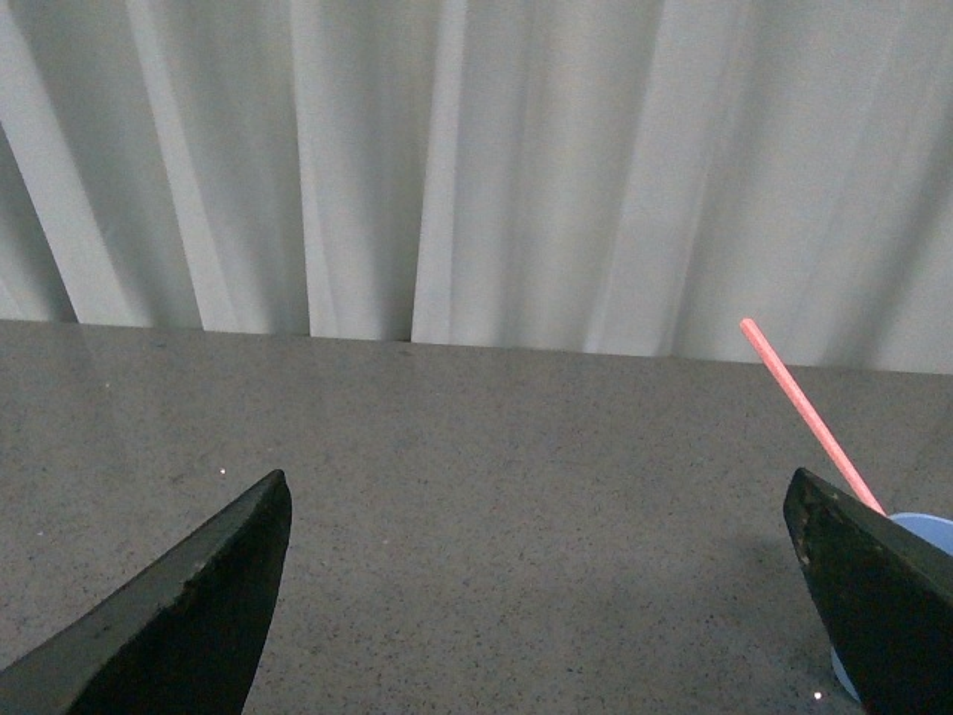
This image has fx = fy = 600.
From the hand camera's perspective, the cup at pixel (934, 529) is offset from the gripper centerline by 18.8 cm down.
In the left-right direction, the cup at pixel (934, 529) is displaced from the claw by 26.2 cm right.
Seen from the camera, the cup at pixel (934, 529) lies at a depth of 34.7 cm.
